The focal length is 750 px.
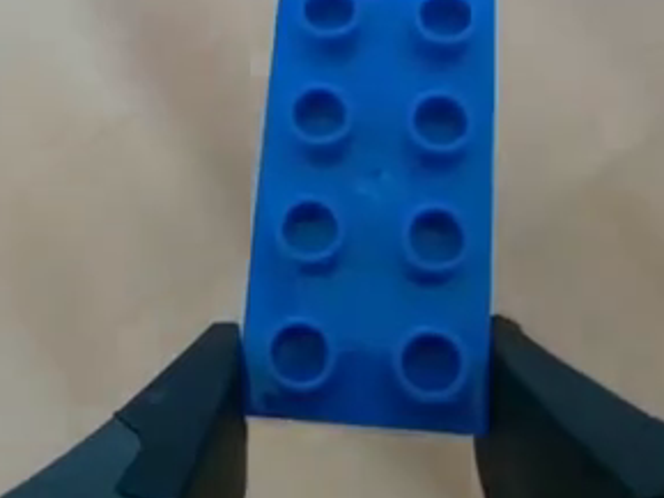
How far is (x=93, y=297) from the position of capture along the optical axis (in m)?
0.17

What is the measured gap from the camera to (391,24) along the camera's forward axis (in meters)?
0.10

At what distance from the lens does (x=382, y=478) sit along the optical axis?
0.15 m

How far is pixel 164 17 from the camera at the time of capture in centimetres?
18.0

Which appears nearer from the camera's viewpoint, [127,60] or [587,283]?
[587,283]

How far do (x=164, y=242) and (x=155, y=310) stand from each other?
16 millimetres

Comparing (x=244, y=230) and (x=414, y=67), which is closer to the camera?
(x=414, y=67)

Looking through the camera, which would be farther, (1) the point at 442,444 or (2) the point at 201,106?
(2) the point at 201,106

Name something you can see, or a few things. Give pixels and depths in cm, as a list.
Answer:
- blue eight-stud block (373, 196): 9.8 cm

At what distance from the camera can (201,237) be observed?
6.61 inches

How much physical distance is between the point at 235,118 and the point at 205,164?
13 millimetres

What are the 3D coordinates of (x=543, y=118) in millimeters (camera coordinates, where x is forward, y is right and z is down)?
(164, 46, -28)

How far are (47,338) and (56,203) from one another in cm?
3.2

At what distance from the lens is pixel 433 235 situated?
3.84 inches

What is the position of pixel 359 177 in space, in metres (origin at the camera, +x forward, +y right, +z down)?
(0.099, 0.003, -0.009)

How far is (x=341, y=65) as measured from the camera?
0.339 feet

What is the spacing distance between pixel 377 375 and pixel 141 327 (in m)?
0.09

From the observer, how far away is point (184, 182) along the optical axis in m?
0.17
